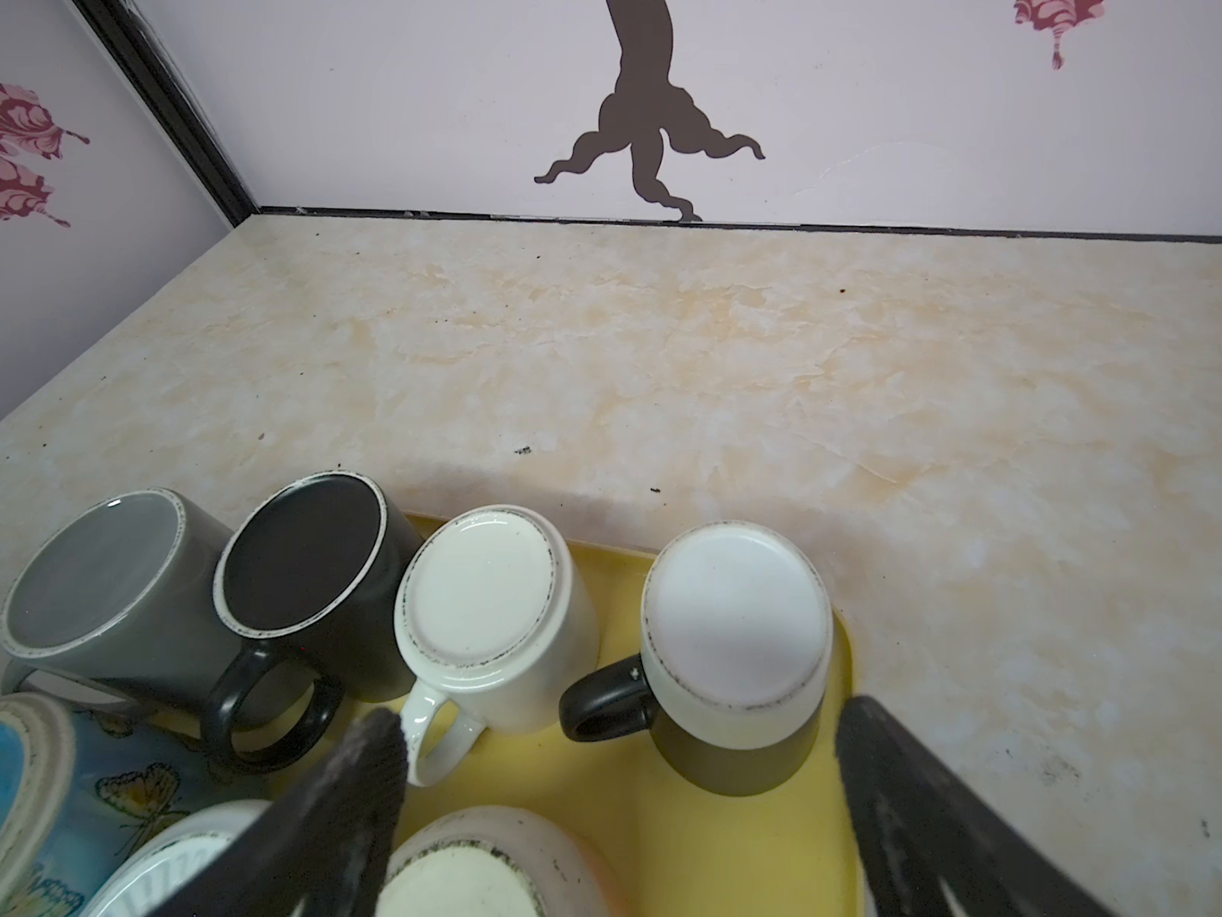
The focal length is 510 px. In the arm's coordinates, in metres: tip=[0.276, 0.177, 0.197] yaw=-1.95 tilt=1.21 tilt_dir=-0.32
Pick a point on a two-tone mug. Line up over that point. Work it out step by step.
Two-tone mug: pixel (737, 627)
Going straight down, the gripper lands at: (676, 847)
Gap right in the image ≈ 0.031 m
Gap up in the image ≈ 0.048 m
Image right, in the arm's axes = (cos(yaw), sin(yaw)) = (cos(-1.95), sin(-1.95)) = (-0.370, -0.929)
Image up, in the arm's axes = (-sin(yaw), cos(yaw)) = (0.929, -0.370)
Move = gap right × image right + gap up × image up = 0.031 × (-0.370, -0.929) + 0.048 × (0.929, -0.370) = (0.033, -0.047) m
Target = tip + move = (0.276, 0.177) + (0.033, -0.047) = (0.309, 0.130) m
Length of the move = √(0.033² + (-0.047)²) = 0.057 m
Lined up before the move (within 0.02 m)? 0.057 ≥ 0.02, so no
